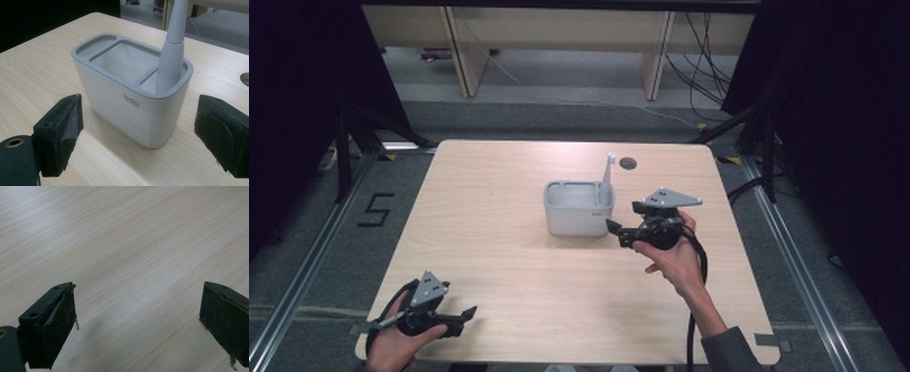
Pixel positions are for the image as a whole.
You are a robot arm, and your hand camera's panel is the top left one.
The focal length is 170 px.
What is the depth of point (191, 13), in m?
1.76
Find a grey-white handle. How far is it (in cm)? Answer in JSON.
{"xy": [172, 46], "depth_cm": 15.0}
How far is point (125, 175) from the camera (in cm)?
21.8
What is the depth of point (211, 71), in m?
0.35
